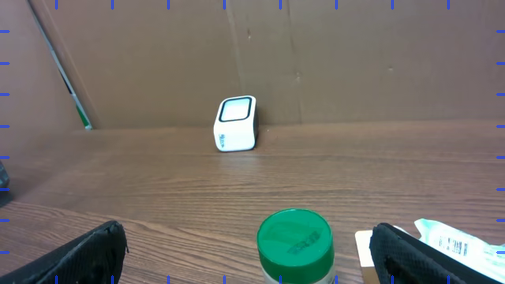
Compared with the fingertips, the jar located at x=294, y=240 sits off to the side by 37 mm to the right.
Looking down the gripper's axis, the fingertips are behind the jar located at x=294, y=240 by 91 mm.
